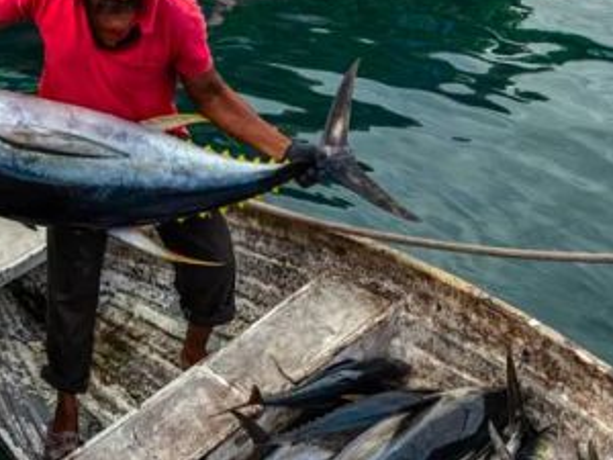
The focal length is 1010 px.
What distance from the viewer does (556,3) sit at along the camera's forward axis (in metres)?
11.2

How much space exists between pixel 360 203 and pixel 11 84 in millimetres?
3951

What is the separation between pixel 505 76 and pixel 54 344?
5.90 metres

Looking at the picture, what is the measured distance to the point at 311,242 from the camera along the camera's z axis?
592 centimetres

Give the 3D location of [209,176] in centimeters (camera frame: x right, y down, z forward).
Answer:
(-38, -21, 402)

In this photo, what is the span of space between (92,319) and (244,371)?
31.3 inches

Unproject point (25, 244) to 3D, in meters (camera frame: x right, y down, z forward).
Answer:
(-1.67, 0.09, 6.08)

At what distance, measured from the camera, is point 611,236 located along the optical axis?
728cm

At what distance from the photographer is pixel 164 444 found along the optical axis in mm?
4771

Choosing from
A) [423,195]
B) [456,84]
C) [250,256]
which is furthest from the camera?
[456,84]

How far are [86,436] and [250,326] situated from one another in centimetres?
108

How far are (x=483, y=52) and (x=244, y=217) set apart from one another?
477 centimetres

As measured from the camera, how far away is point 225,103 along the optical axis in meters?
4.53

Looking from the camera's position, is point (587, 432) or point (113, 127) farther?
point (587, 432)

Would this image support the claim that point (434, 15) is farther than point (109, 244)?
Yes

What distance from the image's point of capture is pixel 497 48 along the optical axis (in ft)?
33.4

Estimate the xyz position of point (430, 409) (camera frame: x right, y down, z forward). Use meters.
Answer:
(0.58, 0.85, 4.74)

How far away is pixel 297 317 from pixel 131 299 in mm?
1461

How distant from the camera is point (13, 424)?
16.2 feet

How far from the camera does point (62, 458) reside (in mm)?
4938

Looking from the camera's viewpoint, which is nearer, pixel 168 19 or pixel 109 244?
pixel 168 19

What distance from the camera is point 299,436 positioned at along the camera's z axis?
474 cm

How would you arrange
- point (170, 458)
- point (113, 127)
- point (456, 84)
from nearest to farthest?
point (113, 127) → point (170, 458) → point (456, 84)
